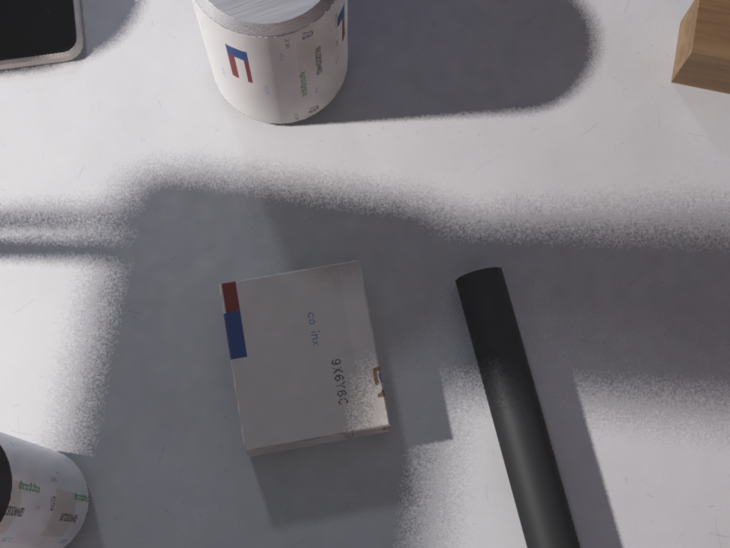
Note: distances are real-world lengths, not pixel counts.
Query: How far is point <74, 50> away from point <29, 60>? Roughly is fine.
Result: 25 millimetres
Query: Quick sanity check: point <29, 60> more than 1000 millimetres out from the camera?
A: No B: Yes
Result: A
Query: Please report the distance between the lens and point <567, 257>.
A: 1875 millimetres B: 314 millimetres C: 569 millimetres D: 1033 millimetres
Result: C
Query: Find the distance between point <179, 489> and the camera.
A: 1019 millimetres B: 1934 millimetres C: 537 millimetres
Result: C
Query: distance from point <179, 489> to point <725, 70>?
A: 356 millimetres B: 726 millimetres C: 1481 millimetres
Result: A
